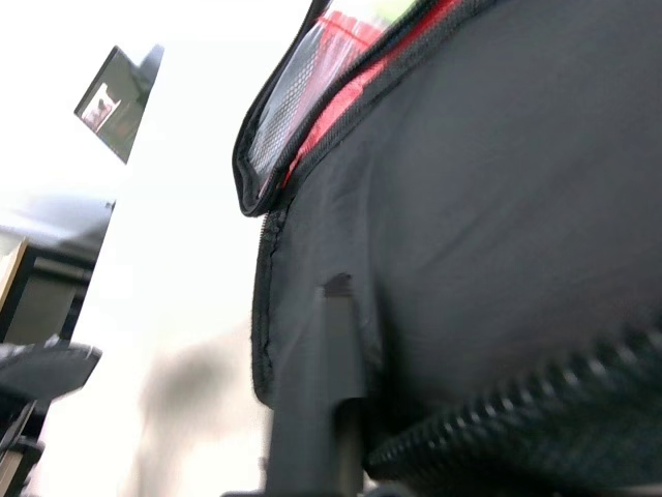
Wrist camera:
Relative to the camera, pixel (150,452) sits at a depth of 28.0 cm.
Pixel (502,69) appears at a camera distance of 13.5 cm.
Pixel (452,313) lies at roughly 12.0 cm from the camera.
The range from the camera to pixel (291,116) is 21.4 cm.
